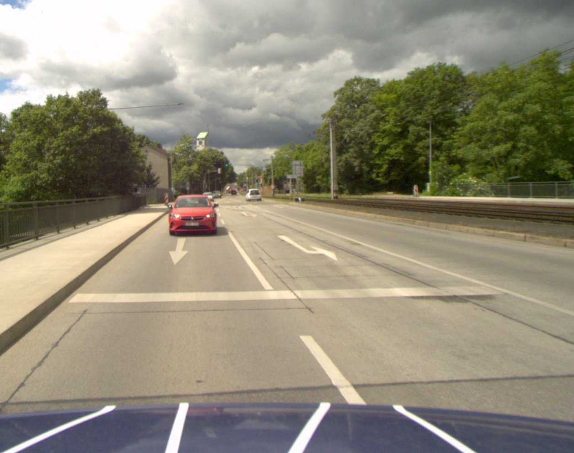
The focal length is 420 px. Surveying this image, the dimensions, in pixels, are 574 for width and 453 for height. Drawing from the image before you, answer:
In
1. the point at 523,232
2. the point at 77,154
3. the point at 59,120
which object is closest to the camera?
the point at 523,232

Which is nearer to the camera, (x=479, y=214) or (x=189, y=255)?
(x=189, y=255)

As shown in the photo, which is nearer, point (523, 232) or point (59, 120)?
point (523, 232)

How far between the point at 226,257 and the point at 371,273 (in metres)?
3.62

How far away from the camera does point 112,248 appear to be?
10908 mm

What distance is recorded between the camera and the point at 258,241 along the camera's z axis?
46.2 feet

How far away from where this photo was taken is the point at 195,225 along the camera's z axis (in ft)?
45.9

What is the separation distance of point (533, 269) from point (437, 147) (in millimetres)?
53519

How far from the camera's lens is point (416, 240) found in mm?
14275

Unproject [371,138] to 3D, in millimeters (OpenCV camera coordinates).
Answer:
(10593, -12042, 59995)

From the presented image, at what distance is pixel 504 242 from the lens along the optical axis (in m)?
13.4

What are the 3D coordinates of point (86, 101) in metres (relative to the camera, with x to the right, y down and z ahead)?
(-14.30, -8.90, 26.97)

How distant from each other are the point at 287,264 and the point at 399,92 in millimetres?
58348

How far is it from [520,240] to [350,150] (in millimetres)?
52241

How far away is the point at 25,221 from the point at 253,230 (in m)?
9.40

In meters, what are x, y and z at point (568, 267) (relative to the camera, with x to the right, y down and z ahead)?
(5.26, 0.75, 9.87)

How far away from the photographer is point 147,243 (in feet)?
42.4

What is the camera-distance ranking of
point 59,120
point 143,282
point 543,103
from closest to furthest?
point 143,282, point 59,120, point 543,103

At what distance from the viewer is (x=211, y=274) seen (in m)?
8.71

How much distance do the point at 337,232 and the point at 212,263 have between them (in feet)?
24.4

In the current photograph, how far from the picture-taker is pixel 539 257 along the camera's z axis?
1100 centimetres

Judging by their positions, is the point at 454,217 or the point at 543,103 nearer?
the point at 454,217

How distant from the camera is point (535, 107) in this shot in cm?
3975
